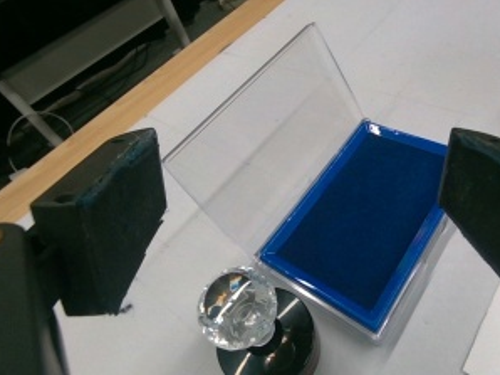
the crystal knob @ <237, 300> grasp width	1.3in
